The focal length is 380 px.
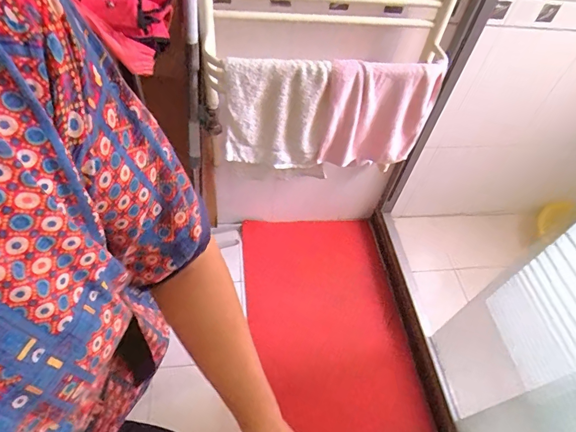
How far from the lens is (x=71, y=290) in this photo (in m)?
0.23

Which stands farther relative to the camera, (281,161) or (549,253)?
(281,161)

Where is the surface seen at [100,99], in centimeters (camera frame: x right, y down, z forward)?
(-11.6, -7.2, 23.2)

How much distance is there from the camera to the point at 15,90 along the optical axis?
7.02 inches

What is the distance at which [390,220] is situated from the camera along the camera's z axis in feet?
5.34

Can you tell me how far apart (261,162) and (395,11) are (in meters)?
0.52

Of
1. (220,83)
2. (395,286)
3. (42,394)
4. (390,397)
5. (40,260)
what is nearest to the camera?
(40,260)

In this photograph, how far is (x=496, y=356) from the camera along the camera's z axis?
3.410ft

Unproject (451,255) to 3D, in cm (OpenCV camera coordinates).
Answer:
(68.9, 16.7, 158.6)

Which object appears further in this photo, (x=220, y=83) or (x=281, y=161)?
(x=281, y=161)

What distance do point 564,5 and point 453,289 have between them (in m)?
1.05

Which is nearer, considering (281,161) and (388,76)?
(388,76)

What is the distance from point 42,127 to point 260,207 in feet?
5.09

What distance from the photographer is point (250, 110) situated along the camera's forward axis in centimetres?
95.3

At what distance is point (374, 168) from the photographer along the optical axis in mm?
1491

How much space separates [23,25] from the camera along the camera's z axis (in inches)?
6.98

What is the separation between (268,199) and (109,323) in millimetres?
1466

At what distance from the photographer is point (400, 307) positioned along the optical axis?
4.640 feet

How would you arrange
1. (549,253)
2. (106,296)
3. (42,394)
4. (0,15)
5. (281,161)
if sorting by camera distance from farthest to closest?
(281,161)
(549,253)
(106,296)
(42,394)
(0,15)

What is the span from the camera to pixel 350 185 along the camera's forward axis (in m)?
1.63

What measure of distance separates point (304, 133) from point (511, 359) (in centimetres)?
81.6

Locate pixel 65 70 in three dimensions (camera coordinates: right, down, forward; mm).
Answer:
(-117, -77, 198)

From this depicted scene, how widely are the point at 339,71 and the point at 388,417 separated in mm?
1069
